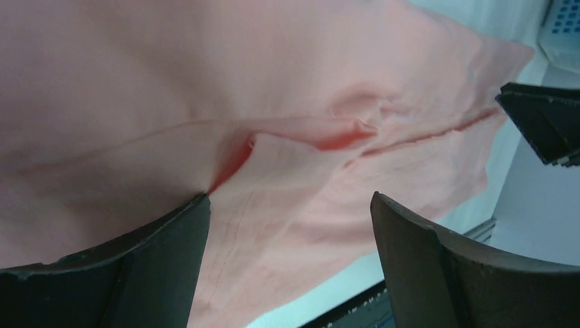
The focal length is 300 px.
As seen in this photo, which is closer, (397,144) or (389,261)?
(389,261)

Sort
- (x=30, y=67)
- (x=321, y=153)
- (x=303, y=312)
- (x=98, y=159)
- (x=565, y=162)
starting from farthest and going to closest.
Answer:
(x=565, y=162) > (x=303, y=312) > (x=321, y=153) > (x=98, y=159) > (x=30, y=67)

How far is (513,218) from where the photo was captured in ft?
2.298

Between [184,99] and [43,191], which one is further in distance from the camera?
[184,99]

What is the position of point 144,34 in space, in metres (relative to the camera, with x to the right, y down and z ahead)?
(-0.059, -0.052, 0.116)

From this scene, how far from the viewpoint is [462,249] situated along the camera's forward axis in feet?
0.267

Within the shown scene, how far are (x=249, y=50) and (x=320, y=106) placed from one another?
0.060m

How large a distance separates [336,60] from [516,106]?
224 mm

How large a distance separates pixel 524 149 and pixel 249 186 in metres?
0.746

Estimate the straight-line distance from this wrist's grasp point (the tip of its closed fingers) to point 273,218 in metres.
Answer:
0.043

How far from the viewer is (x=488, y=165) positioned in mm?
517

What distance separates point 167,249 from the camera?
98 millimetres

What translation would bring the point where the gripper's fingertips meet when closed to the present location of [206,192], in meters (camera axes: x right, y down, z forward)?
(-0.044, -0.004, 0.003)

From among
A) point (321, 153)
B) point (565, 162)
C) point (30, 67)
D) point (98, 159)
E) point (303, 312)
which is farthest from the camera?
point (565, 162)

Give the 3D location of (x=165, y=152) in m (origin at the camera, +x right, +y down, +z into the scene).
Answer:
(-0.059, -0.006, 0.135)

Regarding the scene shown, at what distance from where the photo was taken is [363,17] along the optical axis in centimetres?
19.1

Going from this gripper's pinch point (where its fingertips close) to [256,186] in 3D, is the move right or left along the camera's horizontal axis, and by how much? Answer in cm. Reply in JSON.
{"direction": "left", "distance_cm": 2.0}

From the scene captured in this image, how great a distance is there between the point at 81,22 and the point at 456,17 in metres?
0.303

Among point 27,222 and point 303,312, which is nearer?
point 27,222

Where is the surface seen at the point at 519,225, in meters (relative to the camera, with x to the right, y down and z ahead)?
(0.530, 0.143, 0.693)

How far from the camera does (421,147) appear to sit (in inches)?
11.93

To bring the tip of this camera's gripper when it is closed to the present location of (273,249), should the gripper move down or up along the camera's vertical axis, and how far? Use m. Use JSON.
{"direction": "down", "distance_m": 0.038}

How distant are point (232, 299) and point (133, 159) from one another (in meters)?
0.110

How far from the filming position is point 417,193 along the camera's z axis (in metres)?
0.334

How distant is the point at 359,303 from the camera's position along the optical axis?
33.1 cm

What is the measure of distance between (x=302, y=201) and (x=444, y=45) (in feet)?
0.644

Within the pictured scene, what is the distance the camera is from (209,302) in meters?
0.172
